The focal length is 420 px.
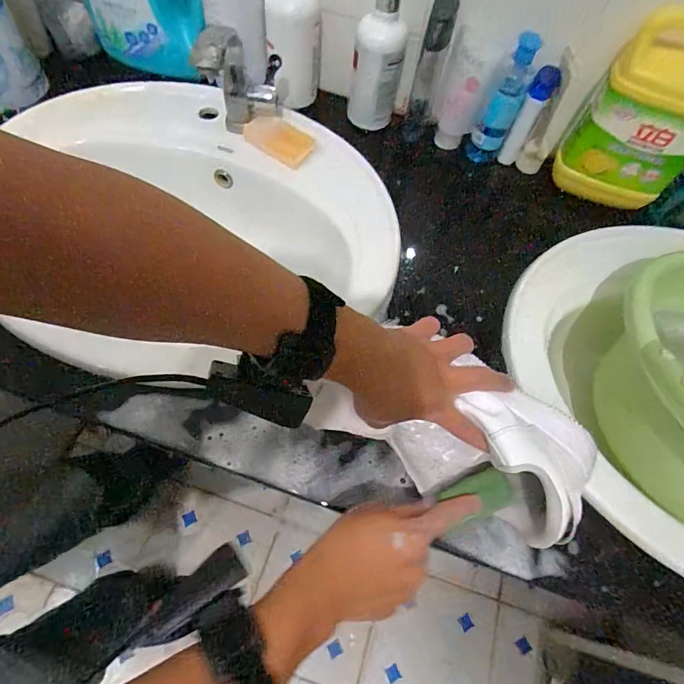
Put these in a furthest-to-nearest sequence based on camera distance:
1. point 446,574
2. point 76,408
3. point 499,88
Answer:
1. point 446,574
2. point 499,88
3. point 76,408

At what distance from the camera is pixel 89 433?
16.75 inches

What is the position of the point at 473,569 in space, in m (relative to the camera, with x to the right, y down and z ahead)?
(0.338, 0.584, 1.086)

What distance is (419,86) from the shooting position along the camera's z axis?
1.929 feet

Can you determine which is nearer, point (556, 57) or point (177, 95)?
point (556, 57)

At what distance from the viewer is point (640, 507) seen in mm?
421

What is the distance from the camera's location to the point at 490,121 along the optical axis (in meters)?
0.571

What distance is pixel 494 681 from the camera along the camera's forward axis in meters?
0.985

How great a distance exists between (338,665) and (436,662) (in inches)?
9.33

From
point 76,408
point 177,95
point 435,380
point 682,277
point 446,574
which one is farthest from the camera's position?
point 446,574

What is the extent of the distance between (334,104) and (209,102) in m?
0.184

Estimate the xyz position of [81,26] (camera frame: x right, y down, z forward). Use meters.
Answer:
(-0.381, -0.463, 0.619)

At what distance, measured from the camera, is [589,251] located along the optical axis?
544mm

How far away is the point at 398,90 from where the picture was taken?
59.7 centimetres

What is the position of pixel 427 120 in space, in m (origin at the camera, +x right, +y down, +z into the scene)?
(0.125, -0.325, 0.621)

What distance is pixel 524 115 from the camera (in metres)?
0.561

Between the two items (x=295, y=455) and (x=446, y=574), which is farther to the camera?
(x=446, y=574)

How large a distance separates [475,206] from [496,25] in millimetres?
245

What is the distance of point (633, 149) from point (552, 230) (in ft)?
0.531

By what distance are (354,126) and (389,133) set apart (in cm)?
5.5

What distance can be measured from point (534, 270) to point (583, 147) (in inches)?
6.73

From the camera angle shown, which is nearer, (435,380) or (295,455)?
(435,380)

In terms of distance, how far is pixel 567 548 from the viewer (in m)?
0.417
